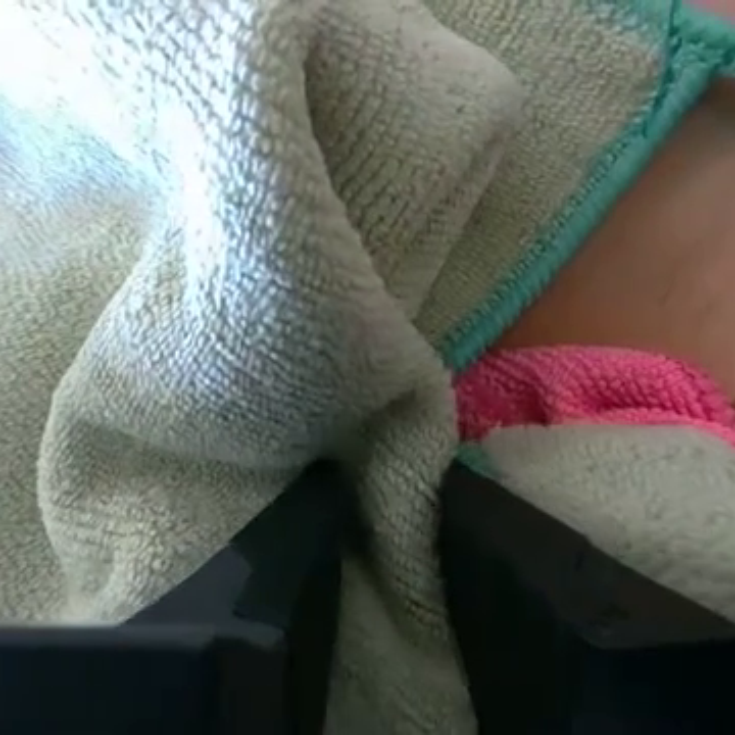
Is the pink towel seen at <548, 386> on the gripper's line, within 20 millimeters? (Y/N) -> N
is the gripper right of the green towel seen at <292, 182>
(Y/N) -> Y
